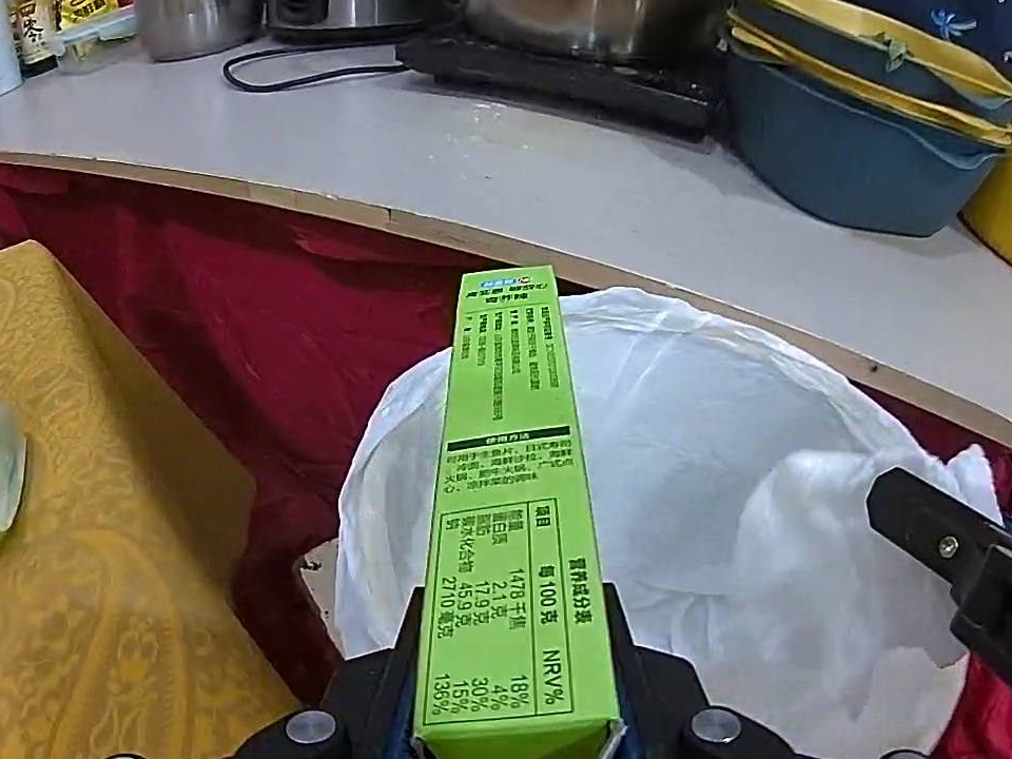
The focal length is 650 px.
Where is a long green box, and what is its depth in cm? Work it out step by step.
Position in the image: (510, 510)
Edge pixels: (428, 537), (592, 522)
Span in the image = √((592 − 428)² + (537 − 522)²) = 165 px
Real span ≈ 2.8 cm
Depth = focal length × real span / span in the image = 650 × 2.8 / 165 = 11.0 cm
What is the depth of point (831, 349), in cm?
29.8
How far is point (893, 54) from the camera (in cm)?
26.9
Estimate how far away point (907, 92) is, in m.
0.297
